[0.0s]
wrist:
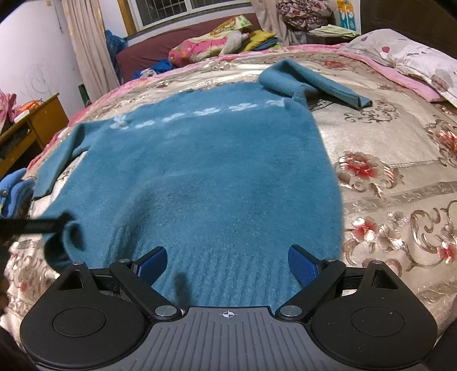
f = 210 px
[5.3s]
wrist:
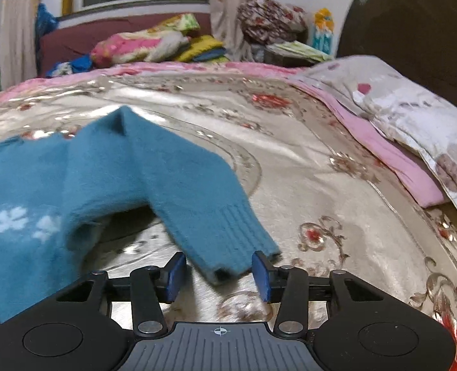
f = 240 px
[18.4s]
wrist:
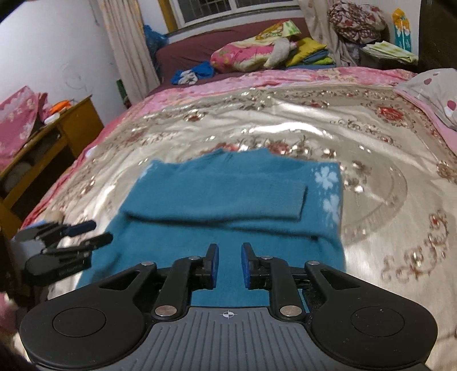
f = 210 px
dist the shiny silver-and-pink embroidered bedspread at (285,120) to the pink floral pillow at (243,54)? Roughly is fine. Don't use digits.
one thousand two hundred twenty-four millimetres
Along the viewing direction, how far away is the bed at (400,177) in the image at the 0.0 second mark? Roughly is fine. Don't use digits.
one hundred ninety-three millimetres
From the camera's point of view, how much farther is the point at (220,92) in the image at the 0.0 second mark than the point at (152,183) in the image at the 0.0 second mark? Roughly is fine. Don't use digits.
two hundred twenty-nine millimetres
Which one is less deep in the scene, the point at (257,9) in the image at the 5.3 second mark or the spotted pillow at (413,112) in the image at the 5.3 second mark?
the spotted pillow at (413,112) in the image at the 5.3 second mark
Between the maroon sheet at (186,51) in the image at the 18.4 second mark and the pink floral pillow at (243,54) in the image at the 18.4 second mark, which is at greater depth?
the maroon sheet
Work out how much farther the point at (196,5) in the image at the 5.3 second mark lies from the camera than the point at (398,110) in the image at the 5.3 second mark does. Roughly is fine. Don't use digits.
one thousand two hundred forty-two millimetres
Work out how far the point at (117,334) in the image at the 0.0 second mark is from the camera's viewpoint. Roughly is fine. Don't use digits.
forty-two millimetres
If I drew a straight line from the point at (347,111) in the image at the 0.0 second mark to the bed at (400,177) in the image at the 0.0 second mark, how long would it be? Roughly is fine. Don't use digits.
one hundred sixty-three millimetres
